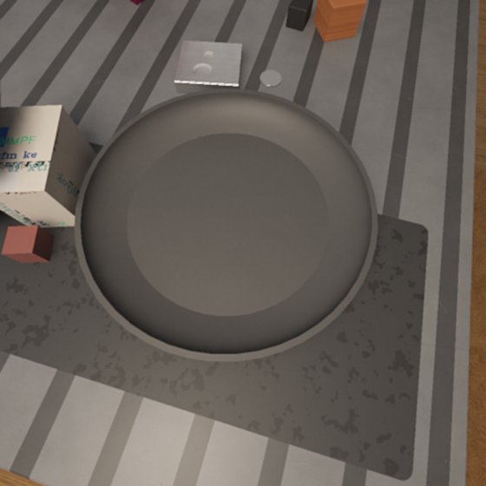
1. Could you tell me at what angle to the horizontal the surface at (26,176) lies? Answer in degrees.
0 deg
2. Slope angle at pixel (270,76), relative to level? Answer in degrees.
0 deg
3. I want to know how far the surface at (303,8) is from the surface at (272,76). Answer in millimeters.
92 millimeters
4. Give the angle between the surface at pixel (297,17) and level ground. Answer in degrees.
90 deg
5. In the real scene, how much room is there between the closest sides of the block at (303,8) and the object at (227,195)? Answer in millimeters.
138 millimeters
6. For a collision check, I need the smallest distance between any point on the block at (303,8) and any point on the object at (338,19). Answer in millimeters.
5 millimeters
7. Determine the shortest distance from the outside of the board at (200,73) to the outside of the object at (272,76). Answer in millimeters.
22 millimeters
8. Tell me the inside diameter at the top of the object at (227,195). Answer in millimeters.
245 millimeters
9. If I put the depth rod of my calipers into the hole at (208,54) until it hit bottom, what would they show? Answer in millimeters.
4 millimeters
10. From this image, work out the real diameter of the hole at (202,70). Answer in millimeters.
21 millimeters
